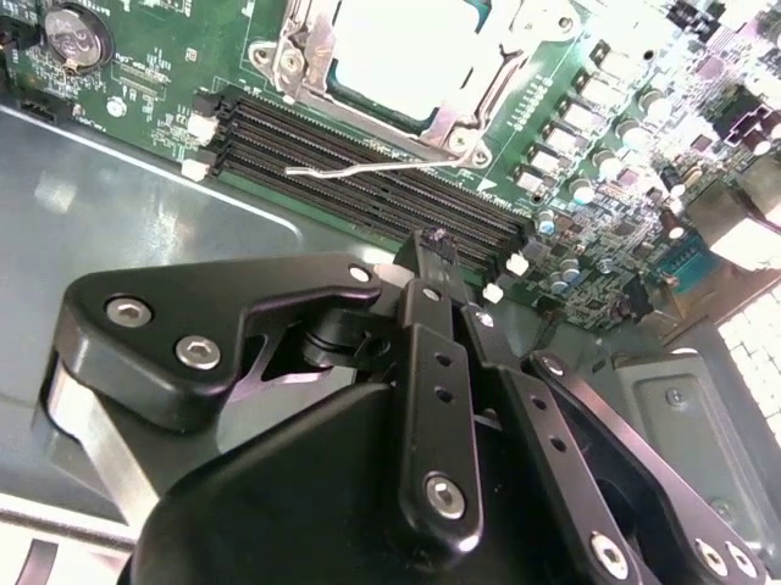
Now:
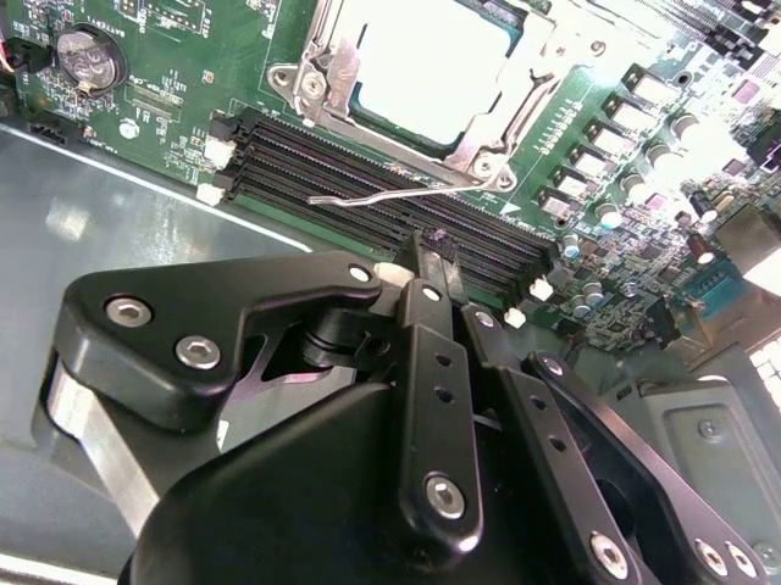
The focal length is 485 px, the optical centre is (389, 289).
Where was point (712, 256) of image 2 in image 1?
[682, 231]
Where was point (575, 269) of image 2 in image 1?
[551, 246]
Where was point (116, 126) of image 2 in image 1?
[104, 104]
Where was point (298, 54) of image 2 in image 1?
[277, 31]
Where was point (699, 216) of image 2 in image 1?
[669, 191]
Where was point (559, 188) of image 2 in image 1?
[532, 163]
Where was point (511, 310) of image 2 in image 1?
[490, 285]
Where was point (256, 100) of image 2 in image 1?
[238, 78]
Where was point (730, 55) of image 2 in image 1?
[690, 29]
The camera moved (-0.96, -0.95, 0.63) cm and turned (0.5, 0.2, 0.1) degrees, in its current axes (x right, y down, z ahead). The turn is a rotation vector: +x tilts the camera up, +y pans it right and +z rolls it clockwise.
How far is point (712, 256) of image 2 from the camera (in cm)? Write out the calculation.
Same point in image 1: (682, 231)
Lens distortion: small
Without the rotation = (682, 231) rotated by (-0.5, -0.2, -0.1) degrees = (679, 235)
Disparity in x = 679 − 712 = -33 px
Pixels from centre = 679 − 389 = 290 px
Depth = (focal length × move right − pixels from centre × move ahead) ÷ disparity = (485 × (-0.96) − 290 × 0.63) ÷ (-33) = (-465.6 − 182.7) ÷ (-33) = -648.3 ÷ (-33) = 19.6 cm
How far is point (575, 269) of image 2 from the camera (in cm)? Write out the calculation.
Same point in image 1: (551, 246)
Lens distortion: small
Without the rotation = (551, 246) rotated by (-0.5, -0.2, -0.1) degrees = (549, 250)
Disparity in x = 549 − 575 = -26 px
Pixels from centre = 549 − 389 = 160 px
Depth = (focal length × move right − pixels from centre × move ahead) ÷ disparity = (485 × (-0.96) − 160 × 0.63) ÷ (-26) = (-465.6 − 100.8) ÷ (-26) = -566.4 ÷ (-26) = 21.8 cm
